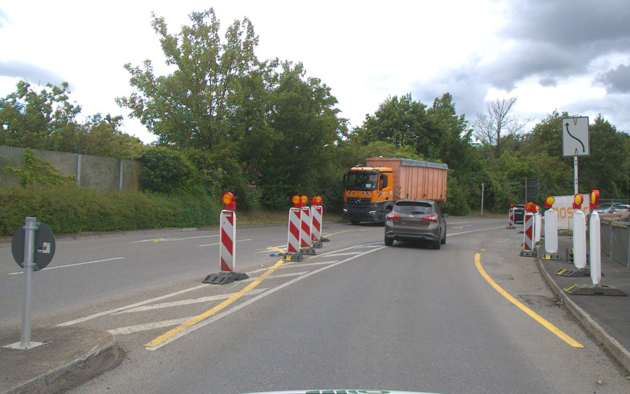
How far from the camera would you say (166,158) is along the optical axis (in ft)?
70.7

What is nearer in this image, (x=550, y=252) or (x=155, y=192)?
(x=550, y=252)

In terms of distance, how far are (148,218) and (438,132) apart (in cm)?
3694

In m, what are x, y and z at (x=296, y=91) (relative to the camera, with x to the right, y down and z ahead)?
(-1.29, -5.35, 28.96)

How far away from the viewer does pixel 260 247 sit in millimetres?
14842

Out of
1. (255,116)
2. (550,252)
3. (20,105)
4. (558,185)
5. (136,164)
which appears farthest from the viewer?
(558,185)

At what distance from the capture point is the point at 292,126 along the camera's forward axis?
98.3ft

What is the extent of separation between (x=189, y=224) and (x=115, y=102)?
34.9 ft

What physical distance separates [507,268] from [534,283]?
92.5 inches

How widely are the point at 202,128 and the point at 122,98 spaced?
4.61m

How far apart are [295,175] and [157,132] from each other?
29.6 feet

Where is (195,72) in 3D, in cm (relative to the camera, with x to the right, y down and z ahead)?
(-609, -565, 2585)

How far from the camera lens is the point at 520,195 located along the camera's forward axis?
5497 cm

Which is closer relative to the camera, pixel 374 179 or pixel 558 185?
pixel 374 179

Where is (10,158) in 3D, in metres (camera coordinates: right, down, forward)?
(-9.55, -1.03, 16.31)

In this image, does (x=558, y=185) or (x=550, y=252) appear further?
(x=558, y=185)

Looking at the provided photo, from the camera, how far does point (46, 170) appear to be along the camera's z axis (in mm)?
17428

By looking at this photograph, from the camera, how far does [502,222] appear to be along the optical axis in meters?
39.4

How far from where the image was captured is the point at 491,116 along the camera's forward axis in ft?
202

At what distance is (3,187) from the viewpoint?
15666 mm

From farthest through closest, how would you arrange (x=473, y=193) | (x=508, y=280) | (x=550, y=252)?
(x=473, y=193)
(x=550, y=252)
(x=508, y=280)

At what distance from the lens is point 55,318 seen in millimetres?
5995

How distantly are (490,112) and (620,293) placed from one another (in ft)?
182
